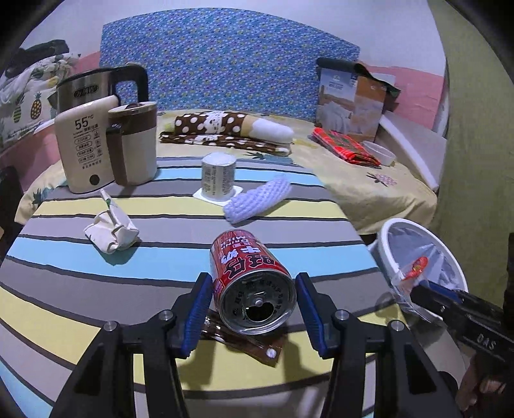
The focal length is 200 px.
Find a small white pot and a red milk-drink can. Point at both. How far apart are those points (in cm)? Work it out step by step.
Small white pot: pixel (218, 177), depth ≈ 26.2 cm
Red milk-drink can: pixel (252, 282), depth ≈ 10.8 cm
Gap across the image ≈ 10.9 cm
Depth gap = 26.2 - 10.8 = 15.4 cm
Total distance = √(gap across the image² + depth gap²) = √(10.9² + 15.4²) = 18.9 cm
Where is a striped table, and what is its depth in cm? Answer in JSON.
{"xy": [160, 282], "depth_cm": 17.3}
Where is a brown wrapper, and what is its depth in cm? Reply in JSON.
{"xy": [253, 345], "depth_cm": 13.2}
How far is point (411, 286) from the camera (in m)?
0.134
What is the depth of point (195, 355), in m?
0.127
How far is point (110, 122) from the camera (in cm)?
21.4
